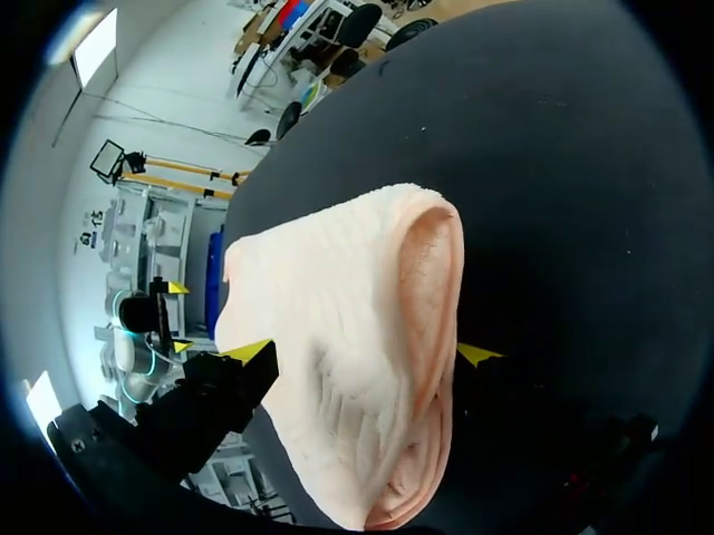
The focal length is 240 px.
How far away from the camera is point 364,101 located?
173mm

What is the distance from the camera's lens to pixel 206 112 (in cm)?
153.1

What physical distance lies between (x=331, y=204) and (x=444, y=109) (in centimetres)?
11.6

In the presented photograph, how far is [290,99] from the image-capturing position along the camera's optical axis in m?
1.859

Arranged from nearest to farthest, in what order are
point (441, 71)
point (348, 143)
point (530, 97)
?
point (530, 97)
point (441, 71)
point (348, 143)

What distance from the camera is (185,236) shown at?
1.439 metres

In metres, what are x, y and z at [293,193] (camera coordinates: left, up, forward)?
(0.080, 0.084, 0.258)

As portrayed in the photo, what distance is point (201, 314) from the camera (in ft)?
5.286

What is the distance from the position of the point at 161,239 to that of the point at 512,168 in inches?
79.90

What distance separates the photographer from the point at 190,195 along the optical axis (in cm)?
143.4

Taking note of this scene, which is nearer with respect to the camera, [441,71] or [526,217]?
[526,217]

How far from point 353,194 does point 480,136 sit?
3.96 inches

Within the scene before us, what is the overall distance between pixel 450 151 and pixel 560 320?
0.098 meters

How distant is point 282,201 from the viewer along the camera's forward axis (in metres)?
0.284

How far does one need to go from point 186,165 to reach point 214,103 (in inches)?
28.45

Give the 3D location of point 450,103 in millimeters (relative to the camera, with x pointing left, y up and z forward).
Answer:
(-52, 96, 108)

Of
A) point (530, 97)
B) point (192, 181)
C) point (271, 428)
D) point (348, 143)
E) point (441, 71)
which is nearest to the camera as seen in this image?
point (530, 97)

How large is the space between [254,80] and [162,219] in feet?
4.230

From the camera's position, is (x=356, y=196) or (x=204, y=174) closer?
(x=356, y=196)

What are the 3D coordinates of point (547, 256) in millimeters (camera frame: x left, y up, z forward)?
(-72, 3, 71)

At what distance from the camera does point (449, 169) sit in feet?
0.357

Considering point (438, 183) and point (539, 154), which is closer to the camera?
point (539, 154)

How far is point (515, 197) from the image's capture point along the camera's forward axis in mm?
82
